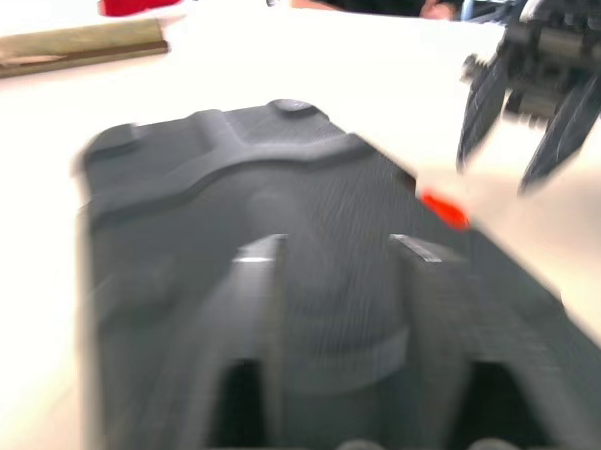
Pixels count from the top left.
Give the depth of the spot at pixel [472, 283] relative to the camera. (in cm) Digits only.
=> 7.6
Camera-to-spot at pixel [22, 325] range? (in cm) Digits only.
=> 18.8
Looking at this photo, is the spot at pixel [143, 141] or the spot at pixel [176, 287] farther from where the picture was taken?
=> spot at pixel [143, 141]
